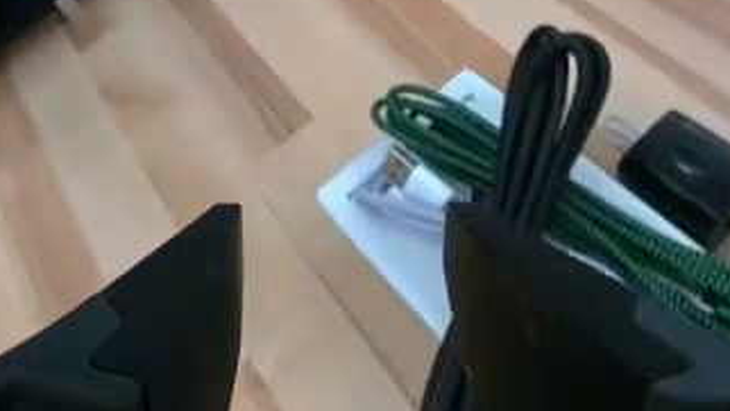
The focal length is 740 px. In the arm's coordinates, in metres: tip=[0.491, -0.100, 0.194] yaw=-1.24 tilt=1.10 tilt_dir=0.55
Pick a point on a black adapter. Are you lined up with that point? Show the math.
Black adapter: pixel (694, 171)
Going straight down, the gripper lands: below the picture
Offset right in the picture ≈ 0.078 m
Offset up in the picture ≈ 0.093 m
Picture right, in the arm's axes = (cos(yaw), sin(yaw)) = (cos(-1.24), sin(-1.24)) = (0.325, -0.946)
Picture up, in the arm's axes = (-sin(yaw), cos(yaw)) = (0.946, 0.325)
Move = offset right × picture right + offset up × picture up = 0.078 × (0.325, -0.946) + 0.093 × (0.946, 0.325) = (0.113, -0.044) m
Goal = tip + move = (0.491, -0.100) + (0.113, -0.044) = (0.604, -0.144) m
Distance to move = √(0.113² + (-0.044)²) = 0.121 m
Lined up (within 0.02 m)? 0.121 ≥ 0.02, so no
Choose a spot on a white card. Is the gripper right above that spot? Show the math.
White card: pixel (402, 246)
Going straight down, the gripper lands: below the picture
Offset right in the picture ≈ -0.028 m
Offset up in the picture ≈ 0.086 m
Picture right, in the arm's axes = (cos(yaw), sin(yaw)) = (cos(-1.24), sin(-1.24)) = (0.325, -0.946)
Picture up, in the arm's axes = (-sin(yaw), cos(yaw)) = (0.946, 0.325)
Move = offset right × picture right + offset up × picture up = -0.028 × (0.325, -0.946) + 0.086 × (0.946, 0.325) = (0.072, 0.054) m
Goal = tip + move = (0.491, -0.100) + (0.072, 0.054) = (0.563, -0.046) m
Distance to move = √(0.072² + 0.054²) = 0.090 m
Lined up (within 0.02 m)? 0.090 ≥ 0.02, so no
